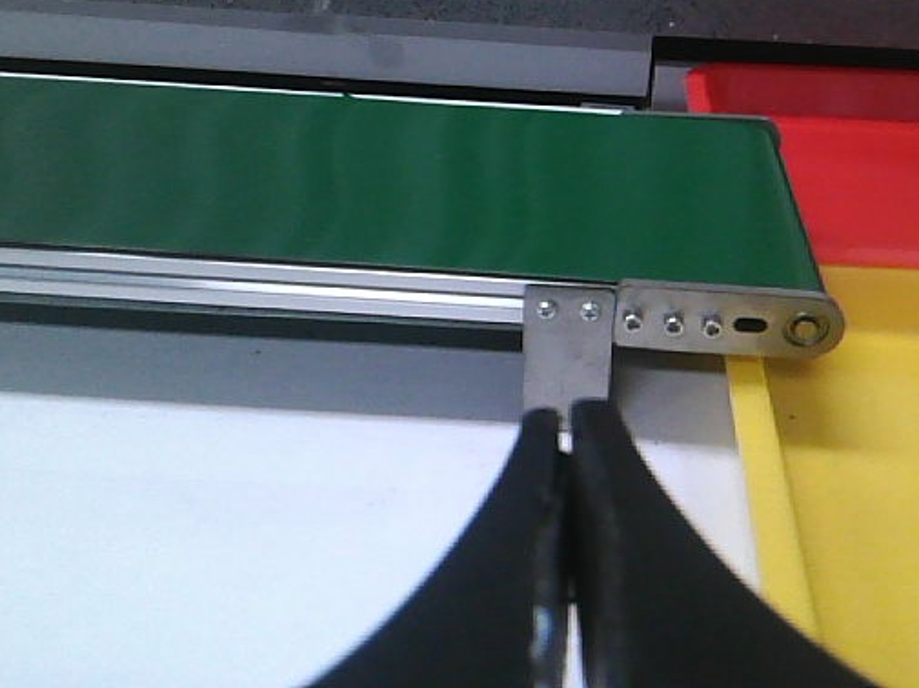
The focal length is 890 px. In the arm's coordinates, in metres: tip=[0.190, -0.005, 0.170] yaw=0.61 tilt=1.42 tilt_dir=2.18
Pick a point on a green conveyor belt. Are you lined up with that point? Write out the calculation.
Green conveyor belt: pixel (521, 192)
Spot straight below the gripper: below the picture
Offset right in the picture ≈ -0.020 m
Offset up in the picture ≈ 0.251 m
Picture right, in the arm's axes = (cos(yaw), sin(yaw)) = (cos(0.61), sin(0.61)) = (0.820, 0.573)
Picture up, in the arm's axes = (-sin(yaw), cos(yaw)) = (-0.573, 0.820)
Move = offset right × picture right + offset up × picture up = -0.020 × (0.820, 0.573) + 0.251 × (-0.573, 0.820) = (-0.160, 0.194) m
Goal = tip + move = (0.190, -0.005) + (-0.160, 0.194) = (0.030, 0.189) m
Length of the move = √((-0.160)² + 0.194²) = 0.251 m
Lined up (within 0.02 m)? 0.251 ≥ 0.02, so no
